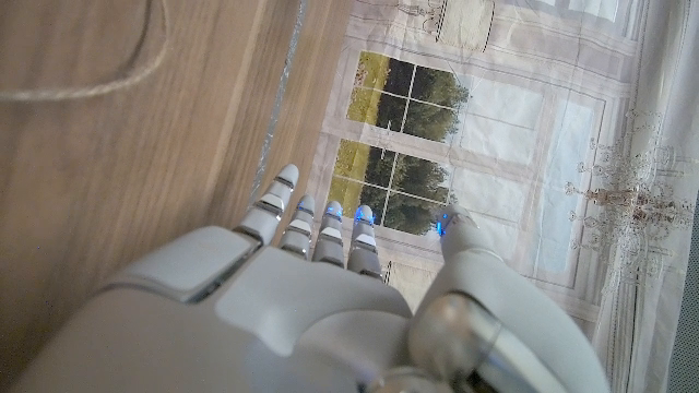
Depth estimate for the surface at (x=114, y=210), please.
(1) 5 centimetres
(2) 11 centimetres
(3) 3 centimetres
(2)
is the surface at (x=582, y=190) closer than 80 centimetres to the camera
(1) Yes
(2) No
(1)
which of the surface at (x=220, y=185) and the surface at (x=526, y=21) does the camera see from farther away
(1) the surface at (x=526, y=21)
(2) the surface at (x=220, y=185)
(1)
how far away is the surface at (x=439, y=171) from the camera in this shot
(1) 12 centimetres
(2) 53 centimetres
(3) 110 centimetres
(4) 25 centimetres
(2)
